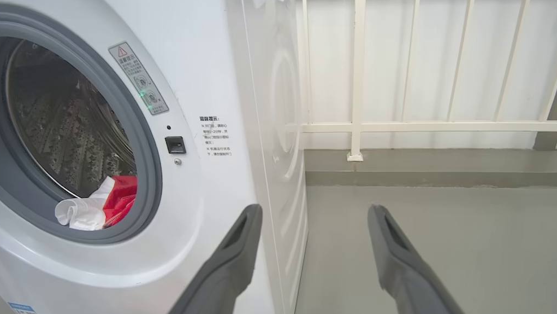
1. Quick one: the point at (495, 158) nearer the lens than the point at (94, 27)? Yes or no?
No
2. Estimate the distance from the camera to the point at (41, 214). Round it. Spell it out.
Forty-eight centimetres
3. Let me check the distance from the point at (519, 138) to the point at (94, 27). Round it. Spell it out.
One hundred sixty-eight centimetres
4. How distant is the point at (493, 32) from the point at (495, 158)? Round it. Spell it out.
Fifty-five centimetres
